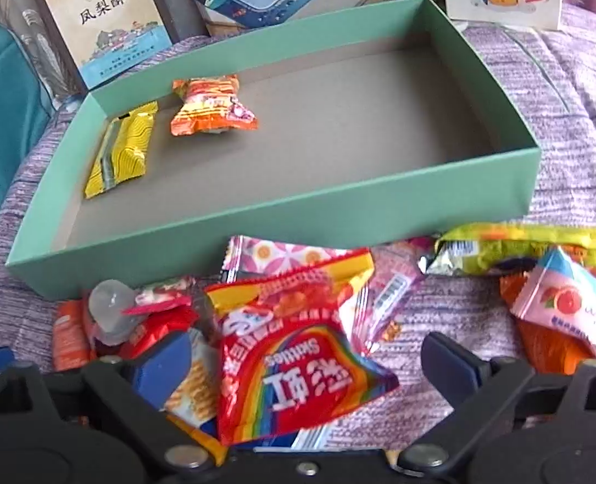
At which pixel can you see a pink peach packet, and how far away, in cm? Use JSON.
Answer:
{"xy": [574, 308], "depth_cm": 15.8}

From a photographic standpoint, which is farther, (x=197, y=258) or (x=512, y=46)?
(x=512, y=46)

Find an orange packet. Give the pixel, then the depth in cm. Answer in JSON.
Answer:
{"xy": [211, 106], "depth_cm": 32.3}

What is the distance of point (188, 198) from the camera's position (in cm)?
32.2

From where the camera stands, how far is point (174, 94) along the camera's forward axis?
0.41 metres

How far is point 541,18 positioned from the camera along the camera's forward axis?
0.35m

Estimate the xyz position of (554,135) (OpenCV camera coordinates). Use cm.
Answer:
(20.0, -8.3, 26.6)

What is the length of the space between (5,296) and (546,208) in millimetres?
467

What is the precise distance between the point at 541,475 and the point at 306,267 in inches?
5.82

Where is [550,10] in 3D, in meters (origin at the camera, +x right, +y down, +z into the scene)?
(0.279, -0.256, 0.335)

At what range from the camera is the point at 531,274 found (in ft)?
0.59

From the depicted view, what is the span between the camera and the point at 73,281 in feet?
0.91

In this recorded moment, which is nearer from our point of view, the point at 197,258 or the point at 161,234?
the point at 161,234

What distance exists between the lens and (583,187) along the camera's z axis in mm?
233

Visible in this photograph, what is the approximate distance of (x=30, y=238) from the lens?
29.4 cm

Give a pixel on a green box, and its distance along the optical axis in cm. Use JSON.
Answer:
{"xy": [289, 228], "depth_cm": 23.5}

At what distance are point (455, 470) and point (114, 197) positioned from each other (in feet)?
1.21

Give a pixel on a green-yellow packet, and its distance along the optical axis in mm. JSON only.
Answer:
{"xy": [524, 250], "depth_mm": 194}

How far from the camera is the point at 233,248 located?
0.23m

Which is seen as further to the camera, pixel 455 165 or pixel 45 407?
pixel 455 165

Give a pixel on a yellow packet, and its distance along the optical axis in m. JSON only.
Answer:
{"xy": [122, 150], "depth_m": 0.360}

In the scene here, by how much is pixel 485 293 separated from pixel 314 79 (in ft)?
0.86
